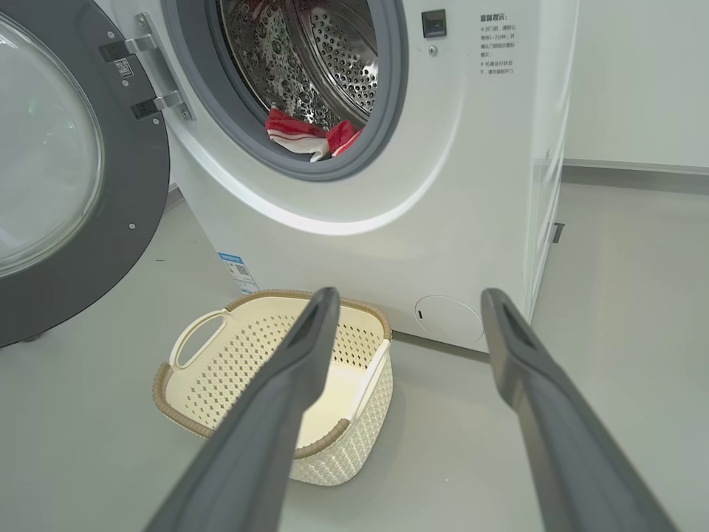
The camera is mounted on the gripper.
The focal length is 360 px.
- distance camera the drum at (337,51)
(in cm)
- about 59.8 centimeters
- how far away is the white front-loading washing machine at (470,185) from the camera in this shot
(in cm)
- about 35.7 centimeters
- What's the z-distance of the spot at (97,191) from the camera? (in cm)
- about 44.7 centimeters
